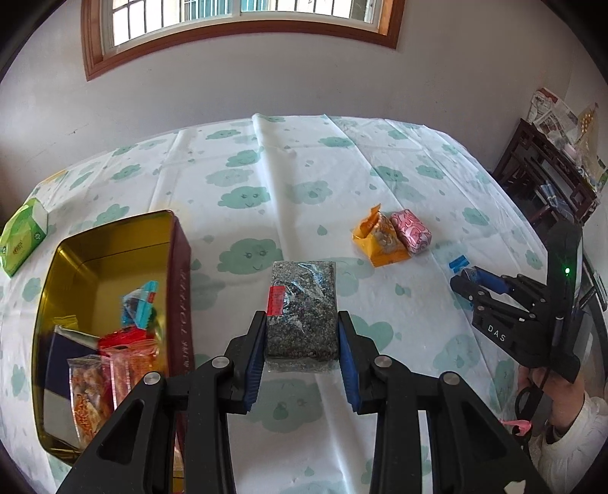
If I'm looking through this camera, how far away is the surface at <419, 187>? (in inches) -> About 13.2 inches
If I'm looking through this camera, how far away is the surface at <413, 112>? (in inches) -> About 42.5 inches
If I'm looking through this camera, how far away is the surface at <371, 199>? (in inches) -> About 11.8 inches
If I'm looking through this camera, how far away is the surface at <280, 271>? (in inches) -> About 4.9 inches
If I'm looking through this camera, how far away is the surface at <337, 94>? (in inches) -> About 37.8 inches
